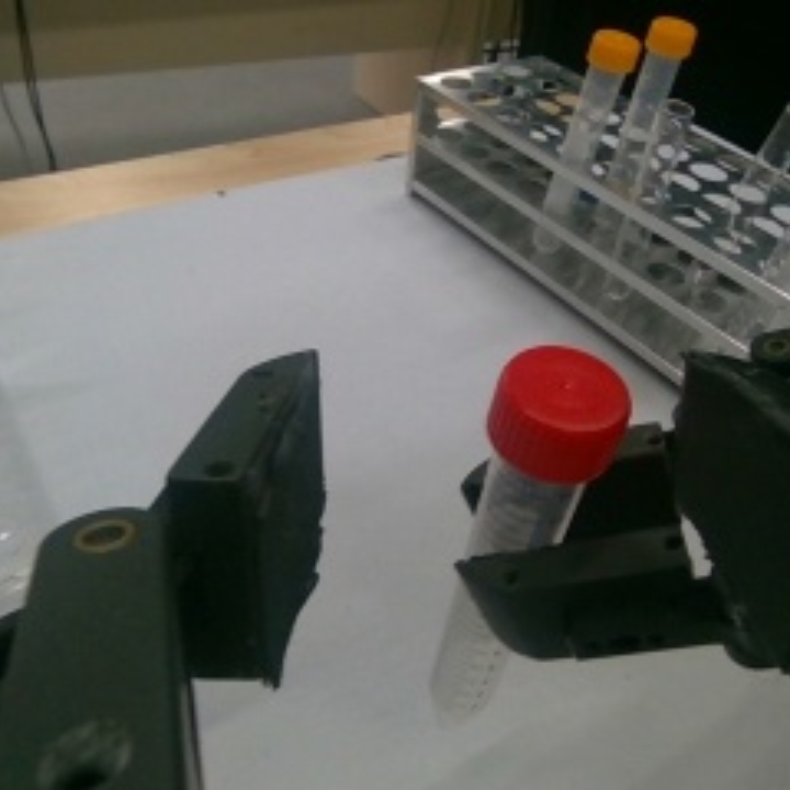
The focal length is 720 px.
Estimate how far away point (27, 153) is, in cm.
163.1
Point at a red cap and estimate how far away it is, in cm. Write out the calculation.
Position in the image: (561, 403)
Edge pixels: (499, 385), (617, 444)
Apparent size = √((617 - 499)² + (444 - 385)²) = 132 px
Actual size ≈ 1.9 cm
Depth = focal length · actual size / apparent size = 720 · 1.9 / 132 = 10.4 cm
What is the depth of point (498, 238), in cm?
39.6
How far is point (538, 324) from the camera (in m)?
0.366
